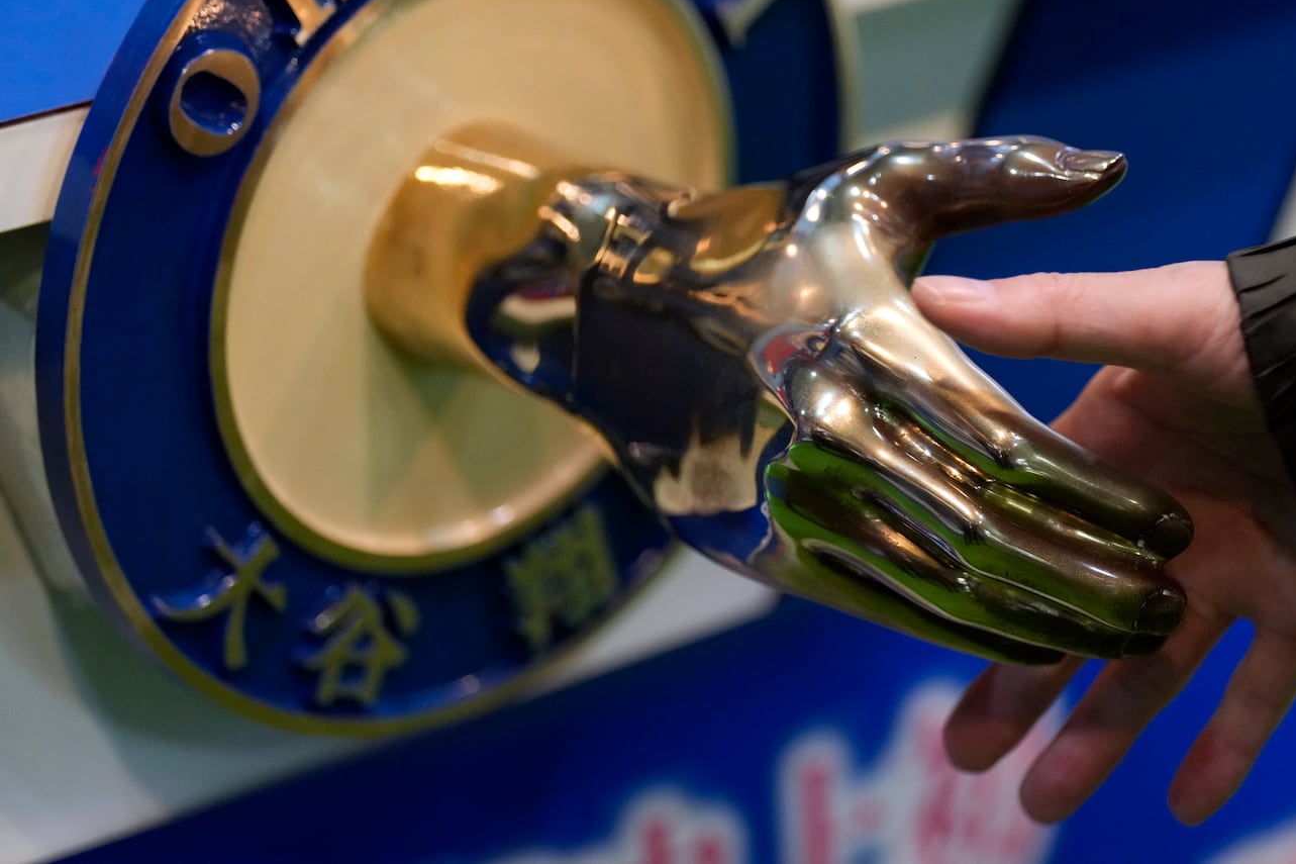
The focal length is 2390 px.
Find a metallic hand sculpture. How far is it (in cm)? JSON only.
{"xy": [794, 381], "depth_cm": 62.3}
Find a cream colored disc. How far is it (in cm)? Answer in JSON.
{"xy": [344, 171], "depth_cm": 69.6}
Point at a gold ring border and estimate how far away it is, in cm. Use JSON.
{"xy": [263, 158], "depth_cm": 66.6}
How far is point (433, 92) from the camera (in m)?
0.712
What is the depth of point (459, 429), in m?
0.757
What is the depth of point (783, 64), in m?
0.787
